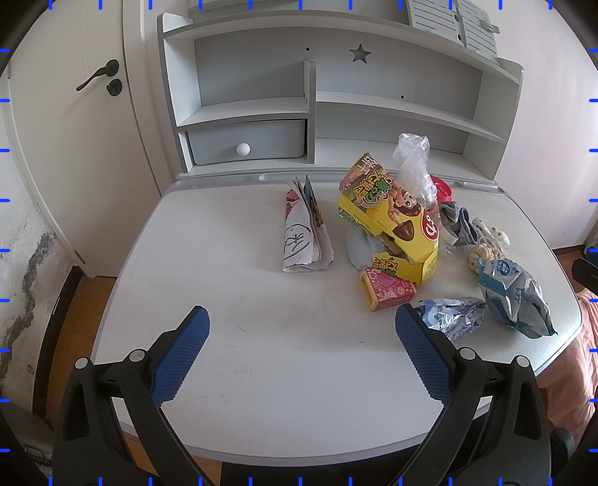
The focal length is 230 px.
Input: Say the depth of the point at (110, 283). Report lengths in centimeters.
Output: 94.2 cm
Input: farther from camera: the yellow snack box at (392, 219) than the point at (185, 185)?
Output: no
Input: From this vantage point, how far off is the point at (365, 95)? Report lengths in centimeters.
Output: 42.5 cm
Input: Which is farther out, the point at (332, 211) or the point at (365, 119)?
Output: the point at (365, 119)
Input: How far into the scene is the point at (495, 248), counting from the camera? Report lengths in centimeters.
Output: 25.4 cm
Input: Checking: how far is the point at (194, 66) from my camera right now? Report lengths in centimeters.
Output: 35.5 cm
